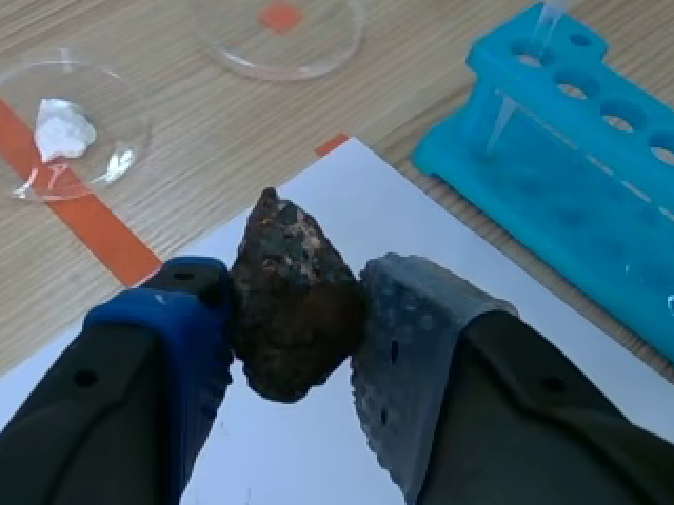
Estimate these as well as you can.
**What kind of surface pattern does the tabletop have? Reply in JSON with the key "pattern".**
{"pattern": "wood grain"}

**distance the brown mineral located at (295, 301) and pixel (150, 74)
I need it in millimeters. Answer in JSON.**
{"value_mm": 308}

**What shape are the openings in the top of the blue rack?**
The openings in the top of the blue rack are round.

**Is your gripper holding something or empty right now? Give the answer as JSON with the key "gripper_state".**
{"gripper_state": "holding something"}

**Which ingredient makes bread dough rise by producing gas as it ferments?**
Yeast

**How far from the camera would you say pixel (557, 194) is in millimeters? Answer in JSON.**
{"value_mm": 385}

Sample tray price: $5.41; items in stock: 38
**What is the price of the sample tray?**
$5.41

